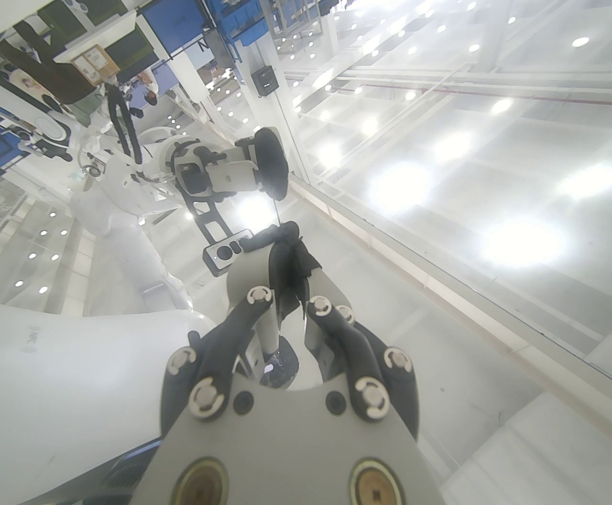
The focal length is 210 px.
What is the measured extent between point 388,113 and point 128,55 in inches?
209.91

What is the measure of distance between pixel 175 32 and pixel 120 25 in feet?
13.753

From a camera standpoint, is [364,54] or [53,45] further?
[364,54]

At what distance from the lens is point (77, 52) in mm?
1417

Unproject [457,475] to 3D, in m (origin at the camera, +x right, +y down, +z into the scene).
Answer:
(2.432, 3.343, 3.182)

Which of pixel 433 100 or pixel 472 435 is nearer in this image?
pixel 472 435

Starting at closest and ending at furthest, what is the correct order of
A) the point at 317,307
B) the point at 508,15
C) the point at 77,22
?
1. the point at 317,307
2. the point at 77,22
3. the point at 508,15

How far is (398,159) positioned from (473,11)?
2.936m

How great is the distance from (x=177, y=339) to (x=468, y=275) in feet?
14.379

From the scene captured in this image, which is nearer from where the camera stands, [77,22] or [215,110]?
[77,22]

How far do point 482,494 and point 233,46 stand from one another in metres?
8.608

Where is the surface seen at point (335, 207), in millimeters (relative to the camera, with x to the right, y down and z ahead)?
(997, -1046, 5166)

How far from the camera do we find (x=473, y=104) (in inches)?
174.56

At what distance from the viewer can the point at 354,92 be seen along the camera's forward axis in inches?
227.27

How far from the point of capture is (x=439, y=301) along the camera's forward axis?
3.931 m

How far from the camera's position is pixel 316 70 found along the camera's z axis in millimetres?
5486

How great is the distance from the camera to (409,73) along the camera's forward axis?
16.889 feet

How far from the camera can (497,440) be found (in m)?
3.130

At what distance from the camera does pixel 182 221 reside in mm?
5815

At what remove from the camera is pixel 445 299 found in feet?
12.643

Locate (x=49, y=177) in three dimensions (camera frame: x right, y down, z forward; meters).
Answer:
(-5.940, -1.772, 5.166)

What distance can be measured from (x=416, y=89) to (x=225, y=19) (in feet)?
14.419

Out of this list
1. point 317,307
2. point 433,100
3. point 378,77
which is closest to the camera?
point 317,307
